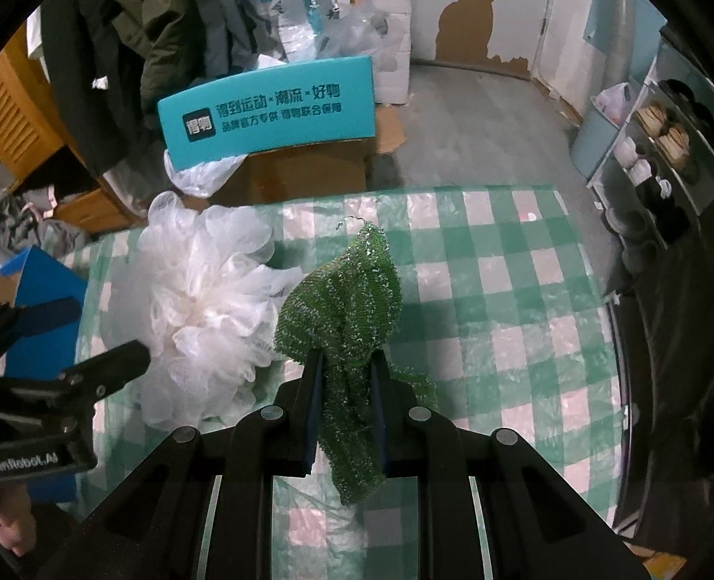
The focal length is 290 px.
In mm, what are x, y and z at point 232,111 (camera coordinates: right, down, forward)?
(-183, -268, 341)

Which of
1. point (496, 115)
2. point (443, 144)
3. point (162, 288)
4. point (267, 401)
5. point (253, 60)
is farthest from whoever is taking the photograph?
point (496, 115)

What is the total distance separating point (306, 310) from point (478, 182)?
2.674ft

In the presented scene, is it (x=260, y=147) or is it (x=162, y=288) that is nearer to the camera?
(x=162, y=288)

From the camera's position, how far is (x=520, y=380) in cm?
21.1

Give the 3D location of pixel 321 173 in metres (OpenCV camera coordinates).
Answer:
(-0.064, -0.213, 0.494)

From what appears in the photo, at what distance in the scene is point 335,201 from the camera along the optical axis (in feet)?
0.878

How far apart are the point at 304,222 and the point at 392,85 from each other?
91.3cm

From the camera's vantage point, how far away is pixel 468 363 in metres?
0.225

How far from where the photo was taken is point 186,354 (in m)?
0.136

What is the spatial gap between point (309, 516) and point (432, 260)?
248mm

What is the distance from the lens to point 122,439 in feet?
0.622

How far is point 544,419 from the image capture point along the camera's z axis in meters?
0.192

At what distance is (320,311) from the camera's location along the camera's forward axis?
0.128 m

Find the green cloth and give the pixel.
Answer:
[346,303]

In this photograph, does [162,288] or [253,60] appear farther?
[253,60]

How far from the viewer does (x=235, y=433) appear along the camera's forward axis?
0.065 m

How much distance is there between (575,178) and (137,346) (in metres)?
1.227
